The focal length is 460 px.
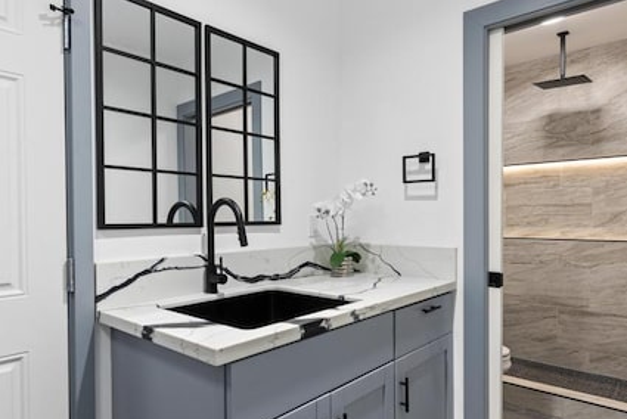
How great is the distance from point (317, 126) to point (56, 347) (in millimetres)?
1524

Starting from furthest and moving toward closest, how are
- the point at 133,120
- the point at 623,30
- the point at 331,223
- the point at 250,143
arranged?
the point at 623,30
the point at 331,223
the point at 250,143
the point at 133,120

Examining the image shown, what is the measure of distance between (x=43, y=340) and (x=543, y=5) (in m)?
2.15

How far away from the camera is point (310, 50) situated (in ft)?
7.66

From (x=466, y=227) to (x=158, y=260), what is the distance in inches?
50.5

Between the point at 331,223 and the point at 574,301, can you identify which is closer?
the point at 331,223

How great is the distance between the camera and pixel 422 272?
2.14 meters

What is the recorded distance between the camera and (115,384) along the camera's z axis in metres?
1.47

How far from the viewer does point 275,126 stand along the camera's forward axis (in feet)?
7.01

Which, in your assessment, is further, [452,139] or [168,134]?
[452,139]

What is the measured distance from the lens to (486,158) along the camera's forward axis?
6.43 ft

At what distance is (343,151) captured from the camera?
248cm

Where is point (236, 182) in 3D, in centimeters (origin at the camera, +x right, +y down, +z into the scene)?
(-33, -11, 195)

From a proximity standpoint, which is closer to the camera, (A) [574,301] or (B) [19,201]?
(B) [19,201]

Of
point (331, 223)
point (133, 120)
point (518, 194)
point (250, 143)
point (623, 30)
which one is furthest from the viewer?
point (518, 194)

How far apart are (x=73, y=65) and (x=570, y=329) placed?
11.6 ft

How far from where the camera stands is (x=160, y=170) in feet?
5.54

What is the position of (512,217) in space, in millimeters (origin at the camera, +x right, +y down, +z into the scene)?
(1596, 67, 3719)

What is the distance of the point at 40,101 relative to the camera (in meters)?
1.39

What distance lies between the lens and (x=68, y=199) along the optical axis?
1.44 meters

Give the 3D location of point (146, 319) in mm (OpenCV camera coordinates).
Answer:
(-497, 328, 1355)

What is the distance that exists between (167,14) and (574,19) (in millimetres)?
2445

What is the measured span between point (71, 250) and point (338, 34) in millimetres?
1760
